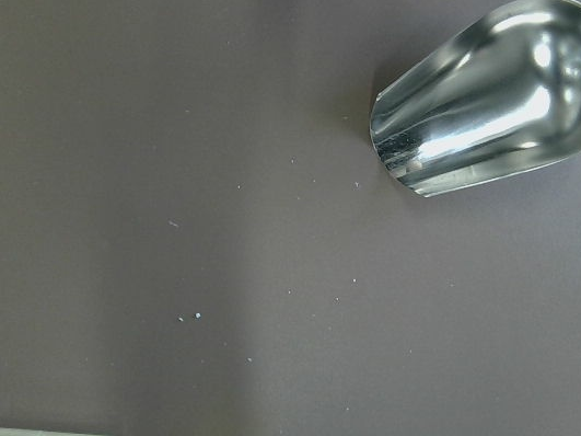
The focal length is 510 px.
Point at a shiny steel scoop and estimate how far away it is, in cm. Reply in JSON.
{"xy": [499, 96], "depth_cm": 30.3}
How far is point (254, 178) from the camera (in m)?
0.320
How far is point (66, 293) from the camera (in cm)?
31.5
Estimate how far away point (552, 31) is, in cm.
29.8
